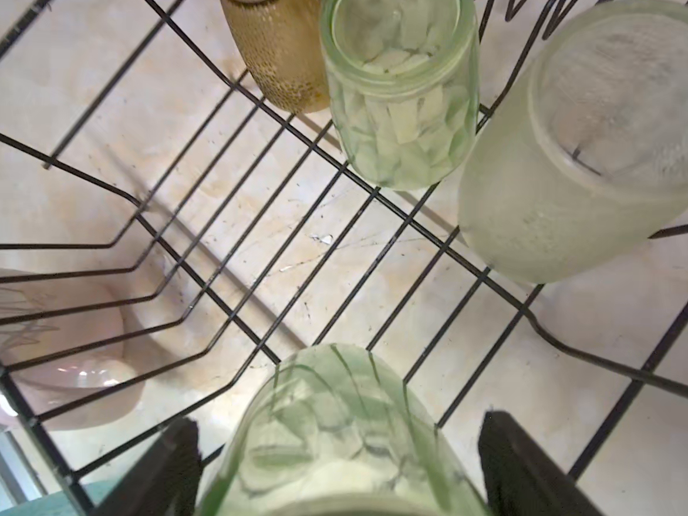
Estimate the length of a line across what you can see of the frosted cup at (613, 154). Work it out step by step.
Physical size ~ 5.8 cm
Edges: (537, 57), (666, 222)
Size in pixels = sqrt((666 - 537)**2 + (222 - 57)**2) = 209 px
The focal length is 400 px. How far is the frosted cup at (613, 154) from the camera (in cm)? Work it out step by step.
Distance = focal length * physical size / size in pixels = 400 * 5.8 / 209 = 11.1 cm
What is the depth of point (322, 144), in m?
0.270
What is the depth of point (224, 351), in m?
0.257
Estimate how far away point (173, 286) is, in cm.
27.3
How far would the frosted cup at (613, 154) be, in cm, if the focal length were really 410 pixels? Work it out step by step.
Distance = focal length * physical size / size in pixels = 410 * 5.8 / 209 = 11.4 cm
